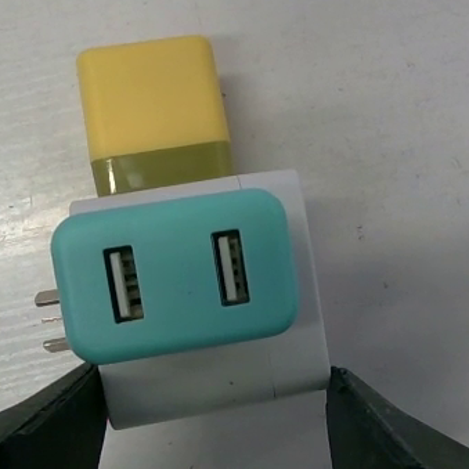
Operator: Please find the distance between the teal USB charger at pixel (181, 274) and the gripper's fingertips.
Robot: roughly 4.6 centimetres
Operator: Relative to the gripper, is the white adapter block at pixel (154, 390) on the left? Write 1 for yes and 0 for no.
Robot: 1
